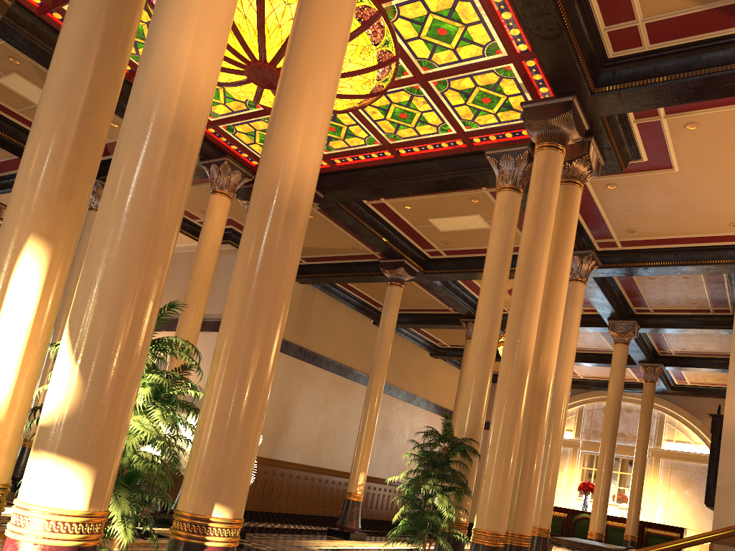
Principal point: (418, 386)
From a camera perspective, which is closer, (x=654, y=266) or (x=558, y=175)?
(x=558, y=175)

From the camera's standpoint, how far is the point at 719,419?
11.2 m

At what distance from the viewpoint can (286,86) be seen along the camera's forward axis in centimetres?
363

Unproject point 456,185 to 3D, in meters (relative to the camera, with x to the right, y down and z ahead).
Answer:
(0.58, -3.12, 9.68)

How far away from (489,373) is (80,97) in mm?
5648

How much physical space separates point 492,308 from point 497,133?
8.14ft

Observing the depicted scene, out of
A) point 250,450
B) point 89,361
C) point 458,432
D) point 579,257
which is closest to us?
point 89,361

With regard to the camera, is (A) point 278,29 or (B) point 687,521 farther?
(B) point 687,521

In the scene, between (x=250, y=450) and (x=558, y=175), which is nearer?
(x=250, y=450)

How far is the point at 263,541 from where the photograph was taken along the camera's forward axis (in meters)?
9.93

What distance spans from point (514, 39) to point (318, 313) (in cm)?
1098

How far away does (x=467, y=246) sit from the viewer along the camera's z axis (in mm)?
12768

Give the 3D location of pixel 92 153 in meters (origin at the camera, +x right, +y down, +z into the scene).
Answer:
(-1.76, -1.26, 3.36)

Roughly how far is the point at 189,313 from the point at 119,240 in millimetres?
7482

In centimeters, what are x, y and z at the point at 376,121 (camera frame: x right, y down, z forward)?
(-62, -376, 884)

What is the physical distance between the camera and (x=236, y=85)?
7.60 meters

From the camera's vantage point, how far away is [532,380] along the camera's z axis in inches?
299

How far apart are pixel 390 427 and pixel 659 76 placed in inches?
591

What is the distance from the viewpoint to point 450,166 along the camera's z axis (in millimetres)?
9436

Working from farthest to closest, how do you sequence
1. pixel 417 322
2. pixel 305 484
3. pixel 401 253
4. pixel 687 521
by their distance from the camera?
pixel 687 521, pixel 417 322, pixel 305 484, pixel 401 253

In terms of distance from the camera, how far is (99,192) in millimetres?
11839

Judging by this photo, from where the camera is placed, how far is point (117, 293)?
2.68m

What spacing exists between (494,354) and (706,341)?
1052cm
